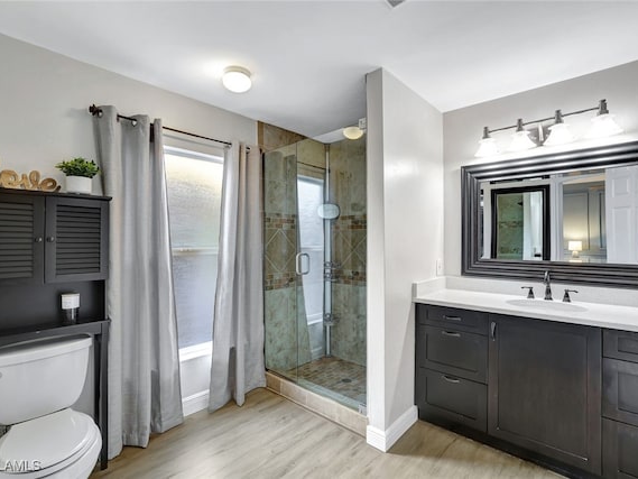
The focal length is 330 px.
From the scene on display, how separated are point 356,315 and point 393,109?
5.73 feet

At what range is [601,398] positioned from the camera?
5.74ft

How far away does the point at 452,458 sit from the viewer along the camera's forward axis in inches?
79.8

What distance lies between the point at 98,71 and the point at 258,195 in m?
1.36

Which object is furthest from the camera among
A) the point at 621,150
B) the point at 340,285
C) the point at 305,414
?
the point at 340,285

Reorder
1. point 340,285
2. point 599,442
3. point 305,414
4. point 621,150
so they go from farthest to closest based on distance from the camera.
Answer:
point 340,285, point 305,414, point 621,150, point 599,442

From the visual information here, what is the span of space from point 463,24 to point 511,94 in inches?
42.2

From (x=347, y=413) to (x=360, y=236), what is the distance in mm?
1379

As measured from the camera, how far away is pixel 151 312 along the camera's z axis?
2311 mm

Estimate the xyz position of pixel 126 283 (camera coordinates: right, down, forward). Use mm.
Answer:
(-1250, 284, 2160)

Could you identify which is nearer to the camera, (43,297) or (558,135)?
(43,297)

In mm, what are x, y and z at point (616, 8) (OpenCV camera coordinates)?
(1411, -1096, 1559)

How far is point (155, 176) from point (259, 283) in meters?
1.21

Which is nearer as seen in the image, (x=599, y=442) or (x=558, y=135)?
(x=599, y=442)

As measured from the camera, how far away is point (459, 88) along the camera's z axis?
239 cm

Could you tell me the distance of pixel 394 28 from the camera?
172 centimetres

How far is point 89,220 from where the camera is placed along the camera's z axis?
1.90 m

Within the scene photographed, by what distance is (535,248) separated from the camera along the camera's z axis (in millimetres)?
2419

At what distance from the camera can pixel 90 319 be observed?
1.98 metres

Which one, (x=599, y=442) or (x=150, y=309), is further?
(x=150, y=309)

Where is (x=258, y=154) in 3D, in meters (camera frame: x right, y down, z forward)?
(-0.53, -0.75, 2.93)

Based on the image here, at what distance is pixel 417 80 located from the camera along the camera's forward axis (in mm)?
2279

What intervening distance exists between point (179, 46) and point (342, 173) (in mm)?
1580
